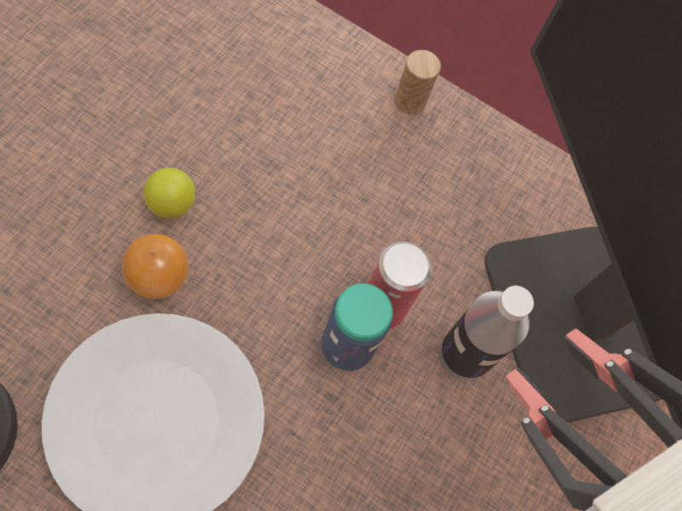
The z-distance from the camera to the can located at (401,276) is 80 cm.
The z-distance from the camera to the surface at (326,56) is 105 cm.
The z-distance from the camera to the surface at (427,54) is 97 cm.
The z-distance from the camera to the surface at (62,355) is 86 cm.
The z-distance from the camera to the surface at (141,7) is 104 cm.
